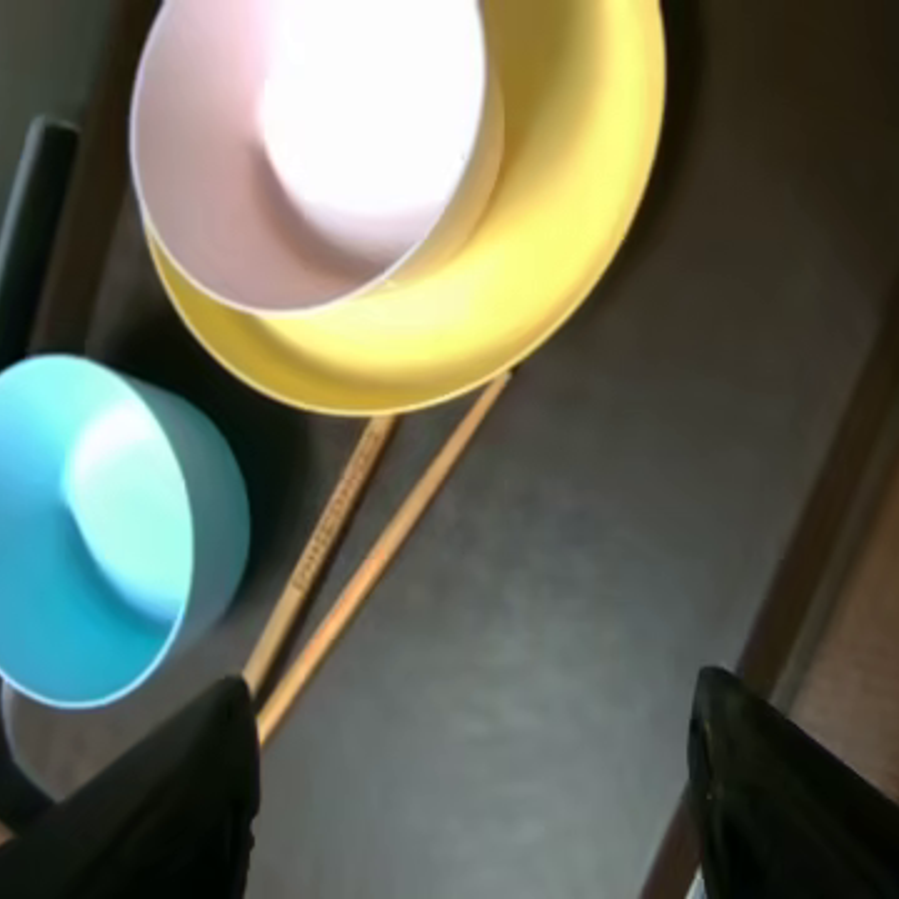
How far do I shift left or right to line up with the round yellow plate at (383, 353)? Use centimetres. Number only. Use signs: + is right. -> -2.6
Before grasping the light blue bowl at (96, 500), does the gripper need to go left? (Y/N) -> Y
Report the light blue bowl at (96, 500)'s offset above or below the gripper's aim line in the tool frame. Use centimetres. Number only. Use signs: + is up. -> -8.3
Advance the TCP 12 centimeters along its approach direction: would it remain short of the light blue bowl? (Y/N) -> Y
